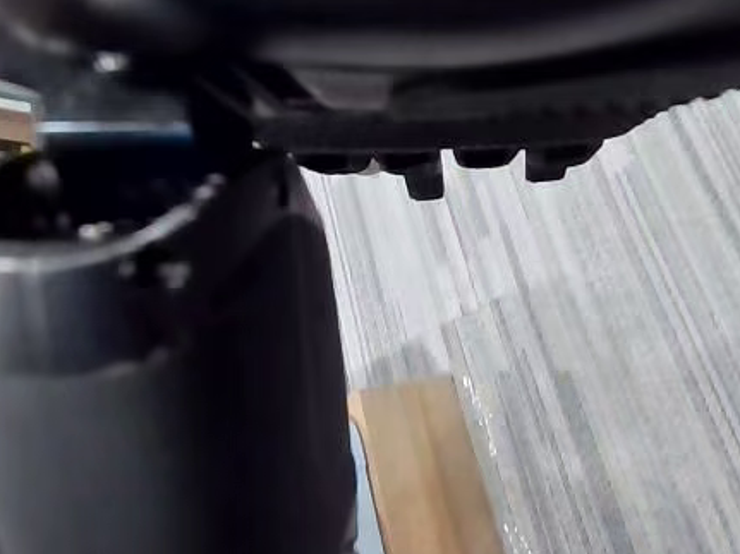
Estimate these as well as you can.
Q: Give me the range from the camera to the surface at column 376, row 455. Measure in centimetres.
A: 77.1 centimetres
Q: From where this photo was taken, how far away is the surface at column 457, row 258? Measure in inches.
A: 34.6 inches
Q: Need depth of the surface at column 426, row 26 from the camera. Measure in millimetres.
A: 48 millimetres
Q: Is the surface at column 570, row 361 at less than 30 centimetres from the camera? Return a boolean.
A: False
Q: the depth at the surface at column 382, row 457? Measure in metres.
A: 0.776 metres
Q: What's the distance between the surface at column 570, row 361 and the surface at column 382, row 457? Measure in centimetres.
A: 31.0 centimetres
